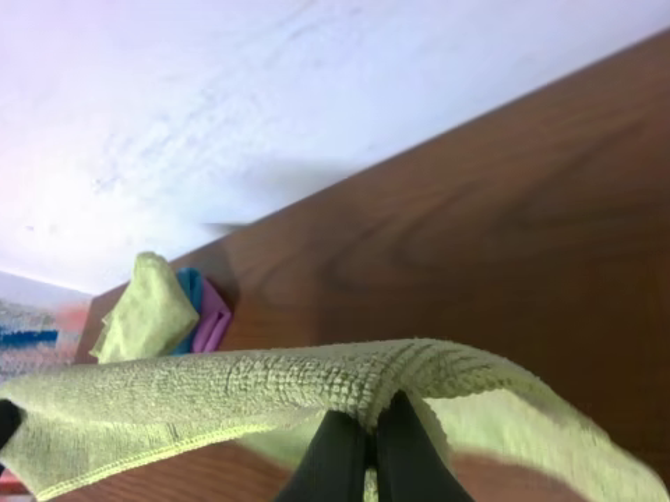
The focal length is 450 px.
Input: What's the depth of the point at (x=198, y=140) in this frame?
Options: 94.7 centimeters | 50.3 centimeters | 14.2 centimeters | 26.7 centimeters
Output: 50.3 centimeters
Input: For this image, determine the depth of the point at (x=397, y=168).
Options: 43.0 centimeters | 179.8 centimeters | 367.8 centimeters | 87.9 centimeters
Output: 43.0 centimeters
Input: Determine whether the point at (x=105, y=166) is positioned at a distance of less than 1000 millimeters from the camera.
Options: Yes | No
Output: Yes
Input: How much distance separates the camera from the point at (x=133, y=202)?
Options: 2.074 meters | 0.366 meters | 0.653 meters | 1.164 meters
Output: 0.653 meters
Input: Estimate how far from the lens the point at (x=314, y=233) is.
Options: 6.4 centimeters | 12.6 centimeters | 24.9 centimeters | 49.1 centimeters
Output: 49.1 centimeters
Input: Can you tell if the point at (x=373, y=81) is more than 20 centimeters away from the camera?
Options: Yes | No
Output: Yes
